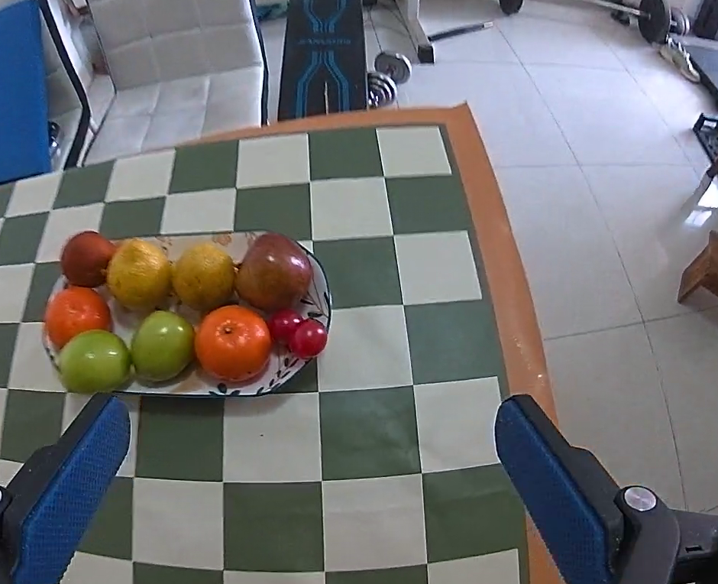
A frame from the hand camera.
(1) If I'm looking through this camera, how far away is the point seen at (324,53)?
Solution: Looking through the camera, the point seen at (324,53) is about 150 cm away.
(2) Please report the distance between the lens and the spot at (170,306).
Solution: From the viewpoint of this photo, the spot at (170,306) is 41 cm away.
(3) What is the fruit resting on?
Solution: The fruit is on an oval patterned plate on a checked tablecloth.
(4) What's the depth to the spot at (471,333)?
Solution: Seen from the camera, the spot at (471,333) lies at a depth of 42 cm.
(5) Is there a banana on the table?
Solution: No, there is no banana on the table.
(6) Give me the range from the camera to the spot at (238,46).
Solution: The image puts the spot at (238,46) at a depth of 100 cm.
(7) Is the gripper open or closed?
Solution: Wide open
